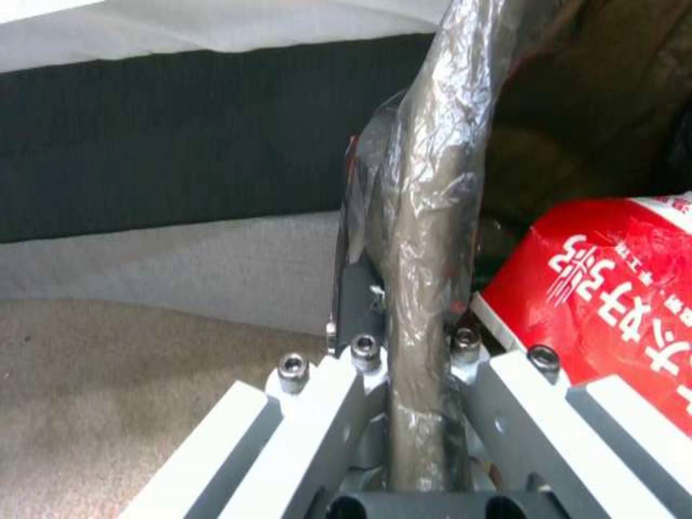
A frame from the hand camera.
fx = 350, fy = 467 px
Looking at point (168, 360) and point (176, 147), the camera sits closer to point (176, 147).
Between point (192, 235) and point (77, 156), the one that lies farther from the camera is point (192, 235).
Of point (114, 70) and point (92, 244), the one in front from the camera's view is point (114, 70).
